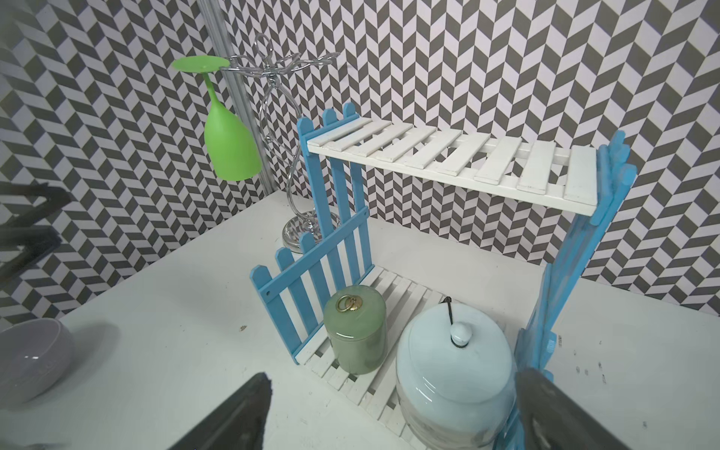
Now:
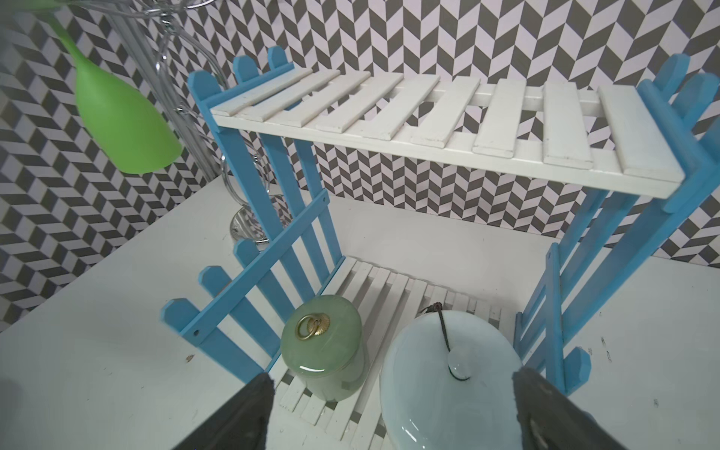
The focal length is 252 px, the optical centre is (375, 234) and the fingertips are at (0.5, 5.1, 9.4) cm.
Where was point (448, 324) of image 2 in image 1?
[453, 310]
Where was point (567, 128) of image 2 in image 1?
[537, 170]
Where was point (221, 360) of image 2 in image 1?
[277, 323]
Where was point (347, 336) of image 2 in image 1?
[374, 317]
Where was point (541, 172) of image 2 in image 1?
[512, 194]
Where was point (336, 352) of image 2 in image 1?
[365, 326]
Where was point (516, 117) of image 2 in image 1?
[507, 161]
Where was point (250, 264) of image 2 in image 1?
[308, 252]
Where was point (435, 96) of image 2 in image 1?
[456, 144]
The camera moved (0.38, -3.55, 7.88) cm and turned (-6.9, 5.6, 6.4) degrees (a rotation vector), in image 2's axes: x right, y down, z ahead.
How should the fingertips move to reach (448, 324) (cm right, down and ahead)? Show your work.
In image 1: (453, 310)
Lens distortion: small
Corrected for the turn = (453, 310) rotated by (6.9, -5.6, -6.4) degrees = (431, 269)
Parallax in y = 269 - 324 = -55 px
Pixels from centre = 269 - 234 = 35 px
Depth = (focal length * move down - pixels from centre * move ahead) / parallax = (252 * (-3.55) - 35 * 7.88) / (-55) = (-894.6 - 275.8) / (-55) = -1170.4 / (-55) = 21.3 cm
Right of the camera: about 6.2 cm
Down from the camera: about 7.1 cm
Offset = (right, down, depth) - fingertips = (6.2, 7.1, 21.3) - (0.5, 5.1, 9.4) = (5.7, 2.0, 11.9) cm
Between the fingers? no
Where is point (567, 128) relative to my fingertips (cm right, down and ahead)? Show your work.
In image 1: (537, 170)
Lens distortion: small
Corrected for the turn = (537, 170) rotated by (6.9, -5.6, -6.4) degrees = (501, 125)
Parallax in x = 501 - 567 = -66 px
Pixels from centre = 501 - 375 = 126 px
Depth = (focal length * move right - pixels from centre * move ahead) / parallax = (252 * 0.38 - 126 * 7.88) / (-66) = (95.76 - 992.88) / (-66) = -897.12 / (-66) = 13.6 cm
Right of the camera: about 10.4 cm
Down from the camera: about -5.4 cm
Offset = (right, down, depth) - fingertips = (10.4, -5.4, 13.6) - (0.5, 5.1, 9.4) = (9.9, -10.5, 4.2) cm
Between the fingers? no
